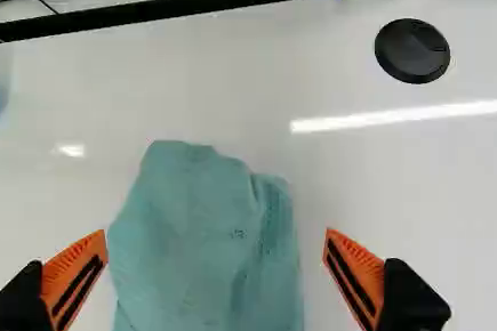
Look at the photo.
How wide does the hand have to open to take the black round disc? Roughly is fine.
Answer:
I'd put it at 9 cm.
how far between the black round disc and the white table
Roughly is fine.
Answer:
Looks like 21 cm.
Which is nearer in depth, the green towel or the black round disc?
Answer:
The green towel is nearer.
